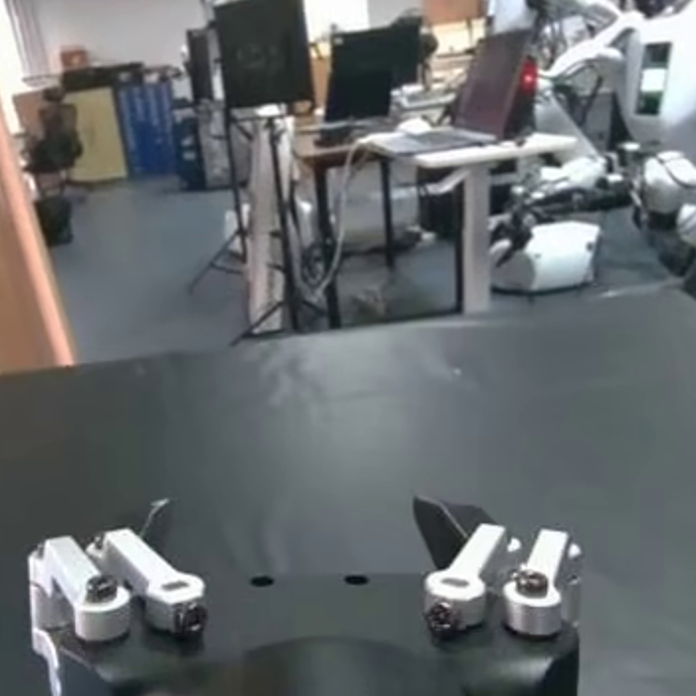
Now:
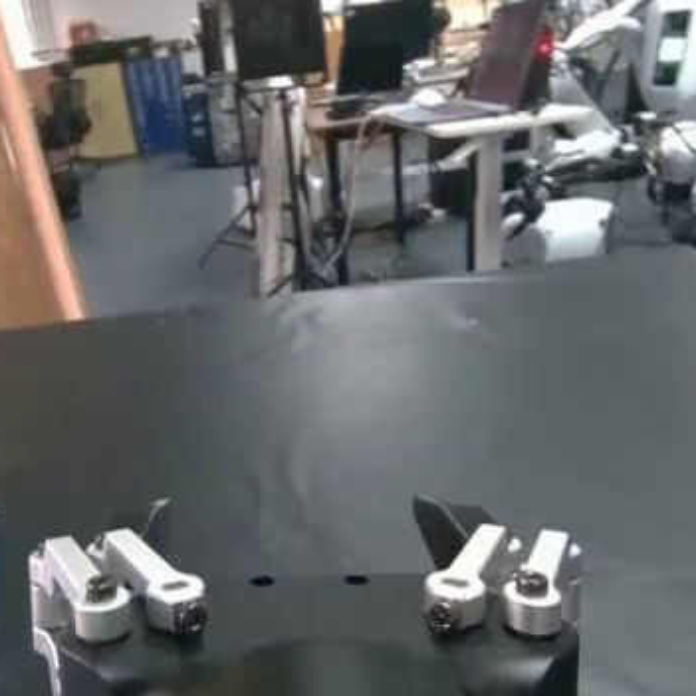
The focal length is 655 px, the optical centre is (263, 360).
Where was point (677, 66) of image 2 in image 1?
[658, 96]
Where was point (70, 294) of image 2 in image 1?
[56, 323]
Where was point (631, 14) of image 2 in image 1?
[613, 45]
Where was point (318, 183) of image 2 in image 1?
[307, 208]
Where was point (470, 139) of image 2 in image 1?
[457, 169]
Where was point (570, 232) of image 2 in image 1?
[558, 256]
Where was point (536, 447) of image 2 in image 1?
[521, 514]
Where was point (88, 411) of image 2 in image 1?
[61, 471]
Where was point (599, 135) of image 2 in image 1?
[584, 163]
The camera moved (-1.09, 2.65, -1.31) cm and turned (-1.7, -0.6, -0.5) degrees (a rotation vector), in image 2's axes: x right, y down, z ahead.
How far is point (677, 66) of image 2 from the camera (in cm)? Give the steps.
In image 1: (658, 96)
Lens distortion: small
Without the rotation = (658, 96) rotated by (1.7, 0.6, 0.5) degrees = (675, 75)
Shift in y = 75 - 66 = 9 px, too small to triangulate
Estimated depth ~ 153.1 cm
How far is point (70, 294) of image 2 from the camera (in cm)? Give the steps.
In image 1: (56, 323)
Lens distortion: small
Without the rotation = (56, 323) rotated by (1.7, 0.6, 0.5) degrees = (63, 302)
Shift in y = 302 - 294 = 8 px, too small to triangulate
Estimated depth ~ 165.9 cm
